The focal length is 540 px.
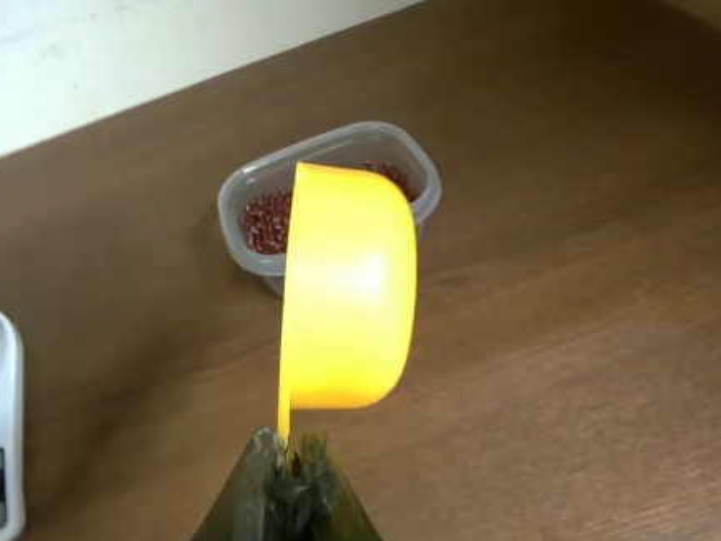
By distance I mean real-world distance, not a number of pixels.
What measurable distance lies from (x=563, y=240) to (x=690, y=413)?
148 mm

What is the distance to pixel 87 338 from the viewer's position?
434 millimetres

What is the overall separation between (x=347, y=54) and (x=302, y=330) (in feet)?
2.059

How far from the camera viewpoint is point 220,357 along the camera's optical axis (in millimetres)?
410

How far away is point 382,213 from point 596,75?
55.3 centimetres

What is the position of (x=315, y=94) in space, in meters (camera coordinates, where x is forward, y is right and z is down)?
(0.613, -0.052, -0.202)

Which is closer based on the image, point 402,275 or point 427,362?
point 402,275

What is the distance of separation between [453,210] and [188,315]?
24.2 centimetres

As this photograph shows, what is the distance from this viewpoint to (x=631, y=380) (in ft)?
1.208

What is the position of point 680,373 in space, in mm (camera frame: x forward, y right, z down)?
(368, 201, 65)

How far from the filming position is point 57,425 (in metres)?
0.387

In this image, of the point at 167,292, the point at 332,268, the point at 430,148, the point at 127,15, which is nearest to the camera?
the point at 332,268

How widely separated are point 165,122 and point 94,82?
0.326ft

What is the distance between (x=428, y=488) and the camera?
0.338m

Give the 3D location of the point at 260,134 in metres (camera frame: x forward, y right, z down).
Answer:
(0.579, -0.109, -0.149)

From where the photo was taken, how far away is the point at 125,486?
35.3cm

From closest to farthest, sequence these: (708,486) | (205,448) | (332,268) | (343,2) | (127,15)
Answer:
(332,268) → (708,486) → (205,448) → (127,15) → (343,2)

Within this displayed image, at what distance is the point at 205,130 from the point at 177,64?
110mm

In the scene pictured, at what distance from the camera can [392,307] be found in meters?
0.097

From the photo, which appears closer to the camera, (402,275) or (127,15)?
(402,275)

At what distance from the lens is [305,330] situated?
0.307 feet

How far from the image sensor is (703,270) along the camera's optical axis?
1.359 feet

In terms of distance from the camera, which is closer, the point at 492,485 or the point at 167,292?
the point at 492,485
